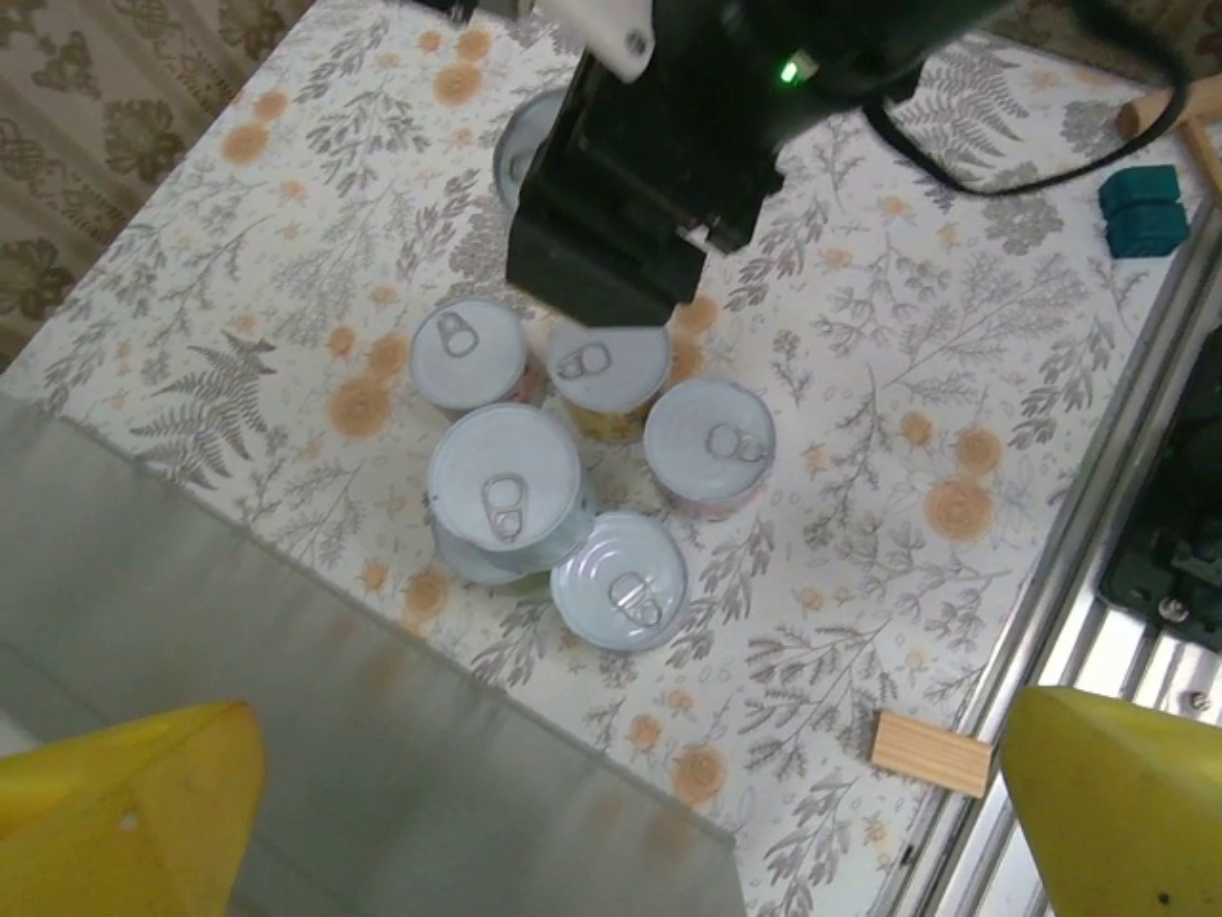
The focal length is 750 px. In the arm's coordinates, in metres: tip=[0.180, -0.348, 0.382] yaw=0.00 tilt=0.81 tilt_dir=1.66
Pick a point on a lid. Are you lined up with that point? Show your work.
Lid: at (621, 591)
Where the gripper would land, going straight down: (689, 734)
Offset right in the picture ~ -0.032 m
Offset up in the picture ~ 0.074 m
Picture right, in the arm's axes = (cos(yaw), sin(yaw)) = (cos(0.00), sin(0.00)) = (1.000, 0.000)
Picture up, in the arm's axes = (-sin(yaw), cos(yaw)) = (0.000, 1.000)
Move = offset right * picture right + offset up * picture up = -0.032 * (1.000, 0.000) + 0.074 * (0.000, 1.000) = (-0.032, 0.074) m
New position = tip + move = (0.180, -0.348) + (-0.032, 0.074) = (0.148, -0.274) m
Distance to move = sqrt((-0.032)**2 + 0.074**2) = 0.081 m
Lined up (within 0.02 m)? 0.081 >= 0.02, so no
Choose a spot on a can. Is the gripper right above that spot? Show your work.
Can: at (711, 434)
Where the gripper would land, going straight down: (689, 734)
Offset right in the picture ~ 0.020 m
Offset up in the picture ~ 0.161 m
Picture right, in the arm's axes = (cos(yaw), sin(yaw)) = (cos(0.00), sin(0.00)) = (1.000, 0.000)
Picture up, in the arm's axes = (-sin(yaw), cos(yaw)) = (0.000, 1.000)
Move = offset right * picture right + offset up * picture up = 0.020 * (1.000, 0.000) + 0.161 * (0.000, 1.000) = (0.020, 0.161) m
New position = tip + move = (0.180, -0.348) + (0.020, 0.161) = (0.200, -0.187) m
Distance to move = sqrt(0.020**2 + 0.161**2) = 0.162 m
Lined up (within 0.02 m)? 0.162 >= 0.02, so no
